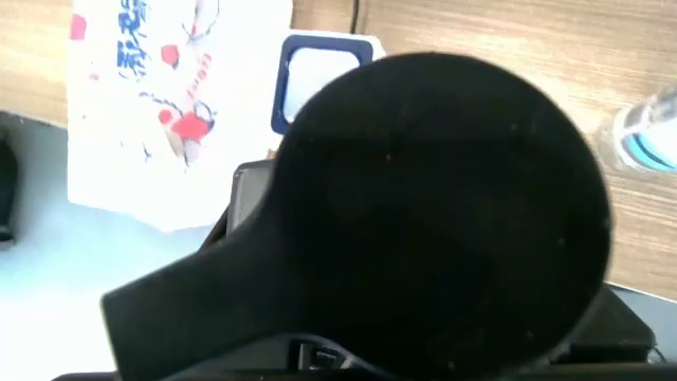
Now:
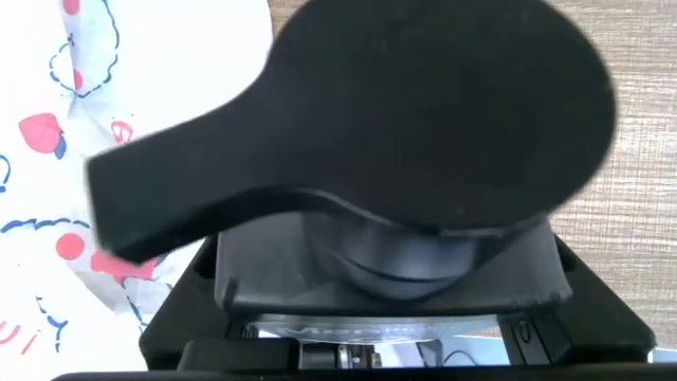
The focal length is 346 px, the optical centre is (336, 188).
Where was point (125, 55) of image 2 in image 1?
[218, 24]
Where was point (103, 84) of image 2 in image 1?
[204, 34]
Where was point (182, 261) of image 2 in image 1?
[216, 137]
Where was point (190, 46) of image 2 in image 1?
[250, 23]
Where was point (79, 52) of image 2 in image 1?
[197, 20]
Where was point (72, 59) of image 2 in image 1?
[193, 23]
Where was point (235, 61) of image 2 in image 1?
[269, 34]
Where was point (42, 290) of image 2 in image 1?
[144, 137]
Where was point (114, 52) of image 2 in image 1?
[214, 18]
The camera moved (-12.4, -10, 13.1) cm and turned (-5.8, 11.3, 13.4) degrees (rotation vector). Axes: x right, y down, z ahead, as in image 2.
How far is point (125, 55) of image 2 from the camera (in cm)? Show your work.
Match in image 1: (218, 24)
Lens distortion: small
Corrected for the turn = (218, 24) rotated by (5.8, -11.3, -13.4) degrees = (79, 5)
Parallax in y = 5 - 55 = -50 px
Pixels from centre = 5 - 188 = -183 px
Depth = (focal length × move down - pixels from centre × move ahead) / parallax = (346 × (-10) - (-183) × 13.1) / (-50) = (-3460 - (-2397.3)) / (-50) = -1062.7 / (-50) = 21.3 cm
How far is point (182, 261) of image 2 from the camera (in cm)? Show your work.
Match in image 1: (216, 137)
Lens distortion: small
Corrected for the turn = (216, 137) rotated by (5.8, -11.3, -13.4) degrees = (116, 135)
Parallax in y = 135 - 261 = -126 px
Pixels from centre = 135 - 188 = -53 px
Depth = (focal length × move down - pixels from centre × move ahead) / parallax = (346 × (-10) - (-53) × 13.1) / (-126) = (-3460 - (-694.3)) / (-126) = -2765.7 / (-126) = 21.9 cm
